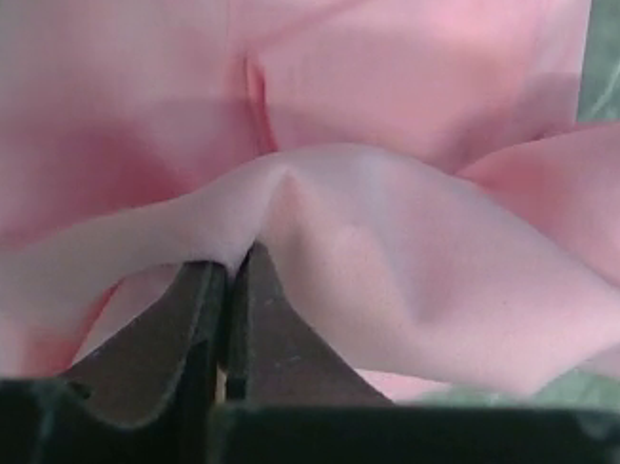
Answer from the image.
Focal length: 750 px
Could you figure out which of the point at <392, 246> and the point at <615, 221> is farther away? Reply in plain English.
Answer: For the point at <392, 246> versus the point at <615, 221>, the deeper object is the point at <615, 221>.
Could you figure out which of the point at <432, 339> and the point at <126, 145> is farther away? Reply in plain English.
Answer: For the point at <432, 339> versus the point at <126, 145>, the deeper object is the point at <126, 145>.
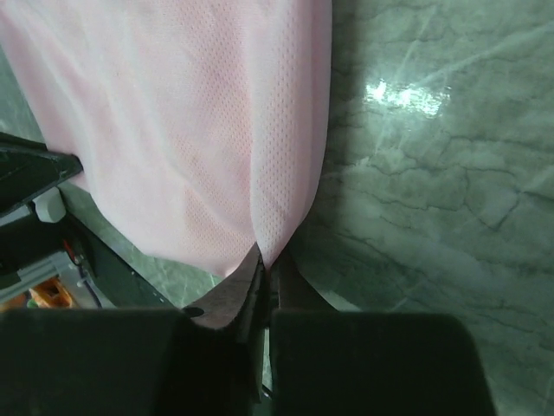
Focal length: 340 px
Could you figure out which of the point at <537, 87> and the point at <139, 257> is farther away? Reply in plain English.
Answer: For the point at <537, 87> versus the point at <139, 257>, the deeper object is the point at <139, 257>.
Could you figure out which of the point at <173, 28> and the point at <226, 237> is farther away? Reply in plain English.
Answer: For the point at <173, 28> versus the point at <226, 237>, the deeper object is the point at <226, 237>.
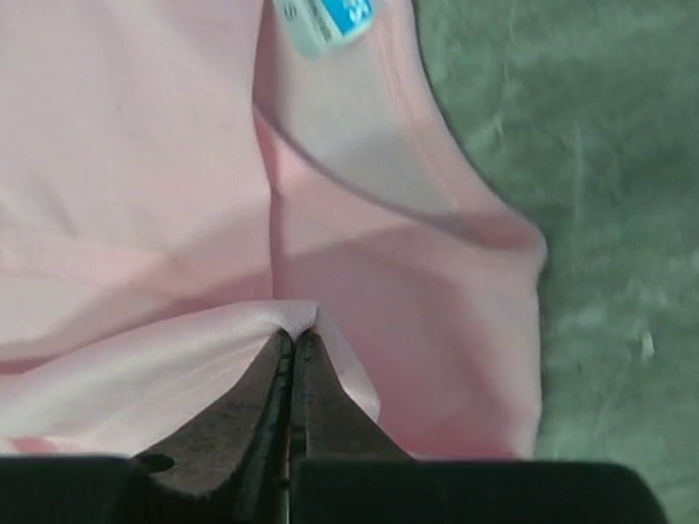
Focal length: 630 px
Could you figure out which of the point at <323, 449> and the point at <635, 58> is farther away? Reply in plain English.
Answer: For the point at <323, 449> versus the point at <635, 58>, the deeper object is the point at <635, 58>.
